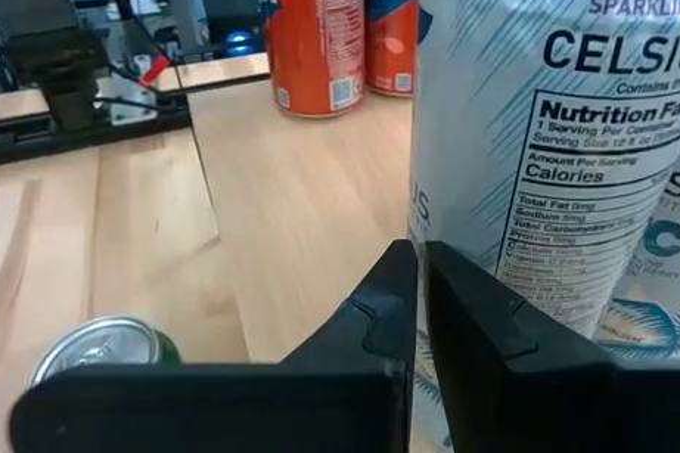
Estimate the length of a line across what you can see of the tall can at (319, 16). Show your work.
Actual size ≈ 5.8 cm
Edges: (266, 22), (361, 13)
Size in the image = √((361 − 266)² + (22 − 13)²) = 95 px
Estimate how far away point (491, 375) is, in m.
0.062
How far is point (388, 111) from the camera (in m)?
0.335
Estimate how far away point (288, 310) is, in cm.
20.7
